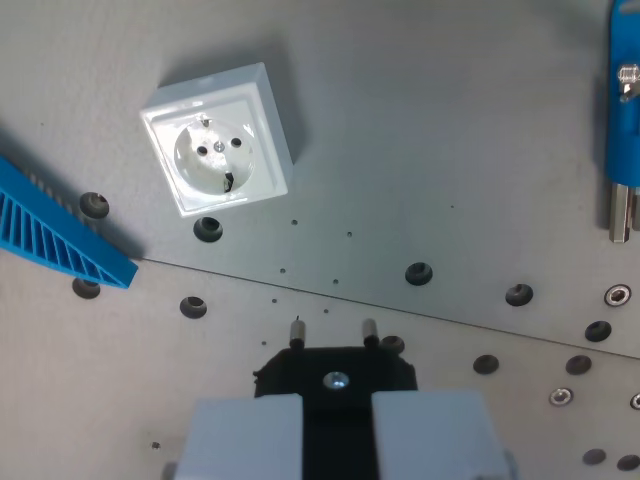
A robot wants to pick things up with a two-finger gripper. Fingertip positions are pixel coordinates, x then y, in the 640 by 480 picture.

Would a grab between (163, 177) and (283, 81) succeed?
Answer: Yes

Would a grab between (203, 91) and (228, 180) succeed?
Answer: No

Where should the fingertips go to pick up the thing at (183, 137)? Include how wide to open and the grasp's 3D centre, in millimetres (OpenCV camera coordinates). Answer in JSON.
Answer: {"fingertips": [[151, 153], [296, 119]], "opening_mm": 83, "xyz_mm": [-55, -60, 334]}

